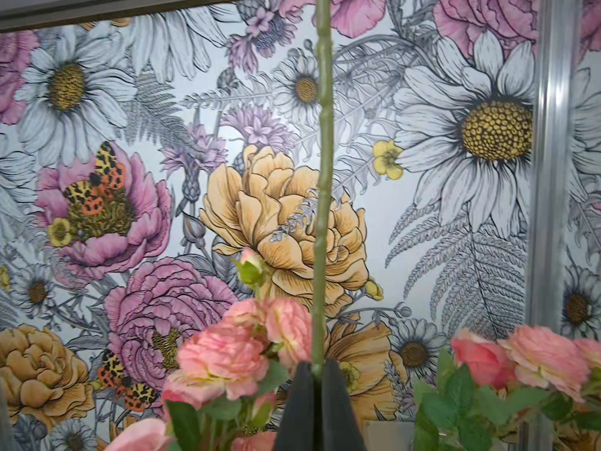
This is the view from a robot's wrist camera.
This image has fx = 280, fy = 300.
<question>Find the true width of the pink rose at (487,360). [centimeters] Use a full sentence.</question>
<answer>A gripper closing on the pink rose at (487,360) needs an opening of about 4.3 cm.</answer>
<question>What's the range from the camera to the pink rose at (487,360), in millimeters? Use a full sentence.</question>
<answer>From the viewpoint of this photo, the pink rose at (487,360) is 328 mm away.</answer>
